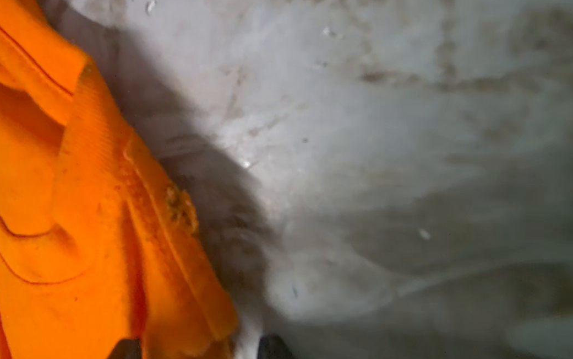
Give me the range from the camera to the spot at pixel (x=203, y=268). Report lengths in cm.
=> 9.2 cm
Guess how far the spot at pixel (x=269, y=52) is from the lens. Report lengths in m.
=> 0.076 m
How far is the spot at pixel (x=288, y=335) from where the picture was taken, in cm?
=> 9.7 cm
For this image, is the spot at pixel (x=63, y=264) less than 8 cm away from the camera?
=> no
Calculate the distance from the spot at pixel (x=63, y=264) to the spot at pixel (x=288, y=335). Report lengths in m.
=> 0.075 m
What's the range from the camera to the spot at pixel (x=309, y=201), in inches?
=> 3.2 in
